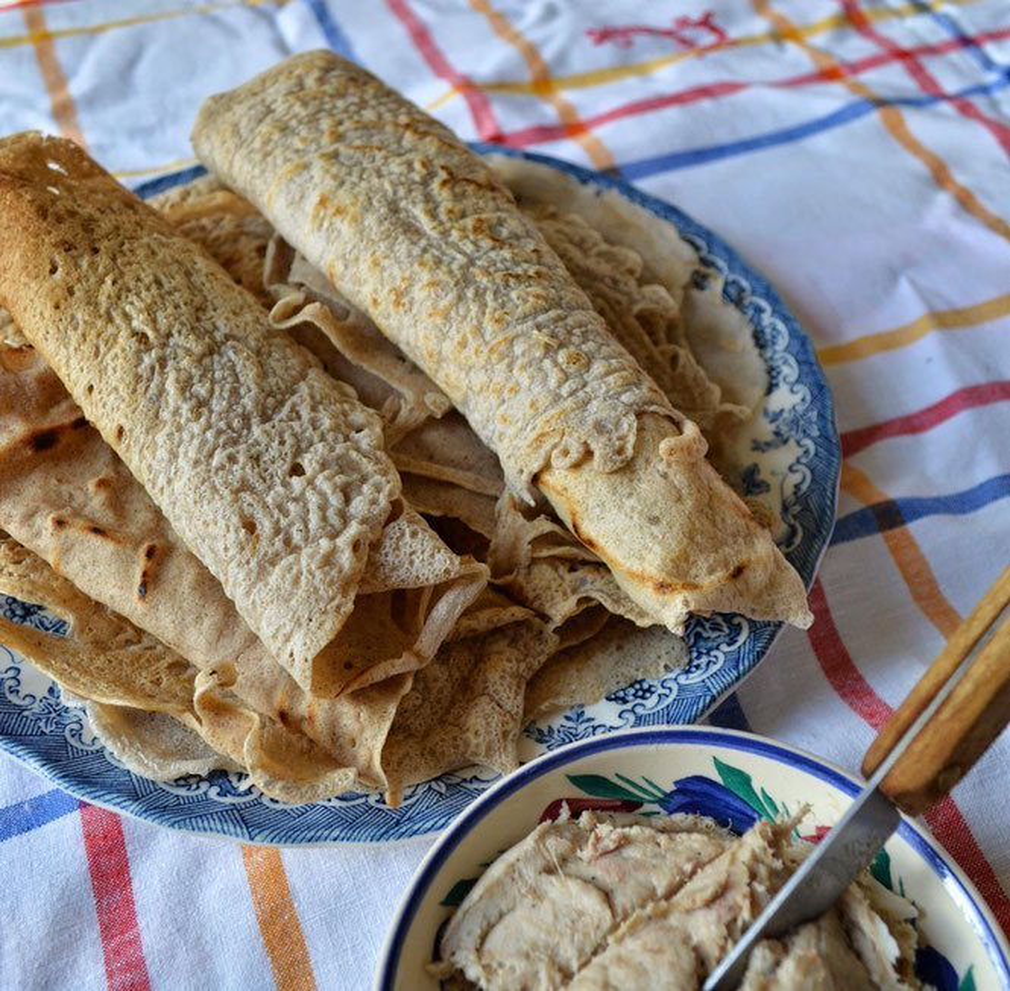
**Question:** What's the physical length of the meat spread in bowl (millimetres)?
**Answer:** Probably 98 millimeters.

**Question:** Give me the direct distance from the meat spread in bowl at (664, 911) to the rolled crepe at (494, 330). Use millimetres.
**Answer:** Just about 165 millimeters.

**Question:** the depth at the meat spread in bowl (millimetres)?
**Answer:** It's about 348 millimeters away.

